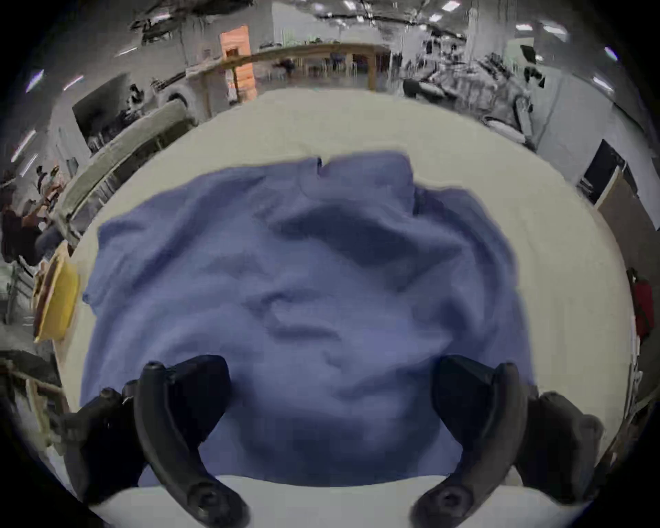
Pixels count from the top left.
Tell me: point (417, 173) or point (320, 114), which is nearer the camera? Point (417, 173).
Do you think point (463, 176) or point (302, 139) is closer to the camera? Point (463, 176).
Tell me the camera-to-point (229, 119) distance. 47.7 centimetres.
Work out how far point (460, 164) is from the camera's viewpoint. 27.1 centimetres.
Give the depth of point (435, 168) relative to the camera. 25.5 centimetres.
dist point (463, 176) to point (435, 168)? 5.2 centimetres.
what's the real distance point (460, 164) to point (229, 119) 67.9 centimetres.
